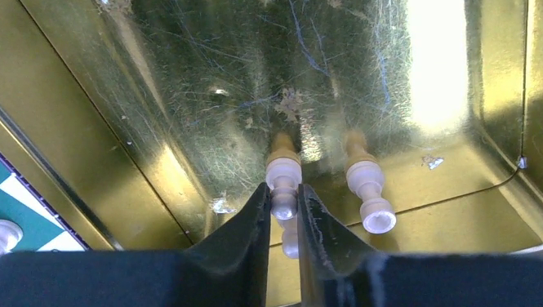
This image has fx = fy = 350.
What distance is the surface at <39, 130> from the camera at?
~4.5 inches
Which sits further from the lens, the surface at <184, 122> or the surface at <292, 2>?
the surface at <184, 122>
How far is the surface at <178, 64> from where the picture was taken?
~5.3 inches
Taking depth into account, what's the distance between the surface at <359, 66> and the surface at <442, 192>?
~3.2 inches
